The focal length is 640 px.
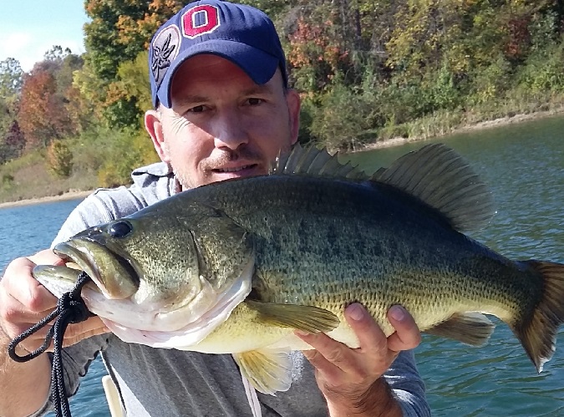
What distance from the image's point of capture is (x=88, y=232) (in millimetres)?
1781

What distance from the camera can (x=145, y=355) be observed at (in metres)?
2.55

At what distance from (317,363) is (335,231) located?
1.56ft

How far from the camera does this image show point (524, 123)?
2539cm

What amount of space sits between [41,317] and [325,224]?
87 centimetres

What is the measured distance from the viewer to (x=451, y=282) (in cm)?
209

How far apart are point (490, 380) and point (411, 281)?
4951 mm

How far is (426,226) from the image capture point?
2100 mm

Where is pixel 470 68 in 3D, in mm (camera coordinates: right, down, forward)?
(9219, -6812, 31031)

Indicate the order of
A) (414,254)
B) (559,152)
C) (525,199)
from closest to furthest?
(414,254) → (525,199) → (559,152)

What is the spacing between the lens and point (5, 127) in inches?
2397

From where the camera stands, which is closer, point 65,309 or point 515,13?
point 65,309

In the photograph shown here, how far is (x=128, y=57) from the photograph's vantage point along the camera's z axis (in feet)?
110

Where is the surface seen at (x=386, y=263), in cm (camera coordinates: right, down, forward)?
(32, 17, 194)

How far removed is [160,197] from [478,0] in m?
32.5

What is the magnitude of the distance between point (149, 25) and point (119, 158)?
757 cm

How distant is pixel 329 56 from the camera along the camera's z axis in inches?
1351

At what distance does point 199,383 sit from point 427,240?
1139mm

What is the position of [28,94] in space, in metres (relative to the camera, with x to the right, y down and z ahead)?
(-22.25, -10.06, 55.88)

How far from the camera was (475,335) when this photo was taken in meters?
2.16

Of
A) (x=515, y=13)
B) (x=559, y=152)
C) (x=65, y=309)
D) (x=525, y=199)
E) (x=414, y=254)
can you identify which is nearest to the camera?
(x=65, y=309)

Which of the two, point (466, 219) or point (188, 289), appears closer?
point (188, 289)

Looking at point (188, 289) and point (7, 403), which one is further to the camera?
point (7, 403)
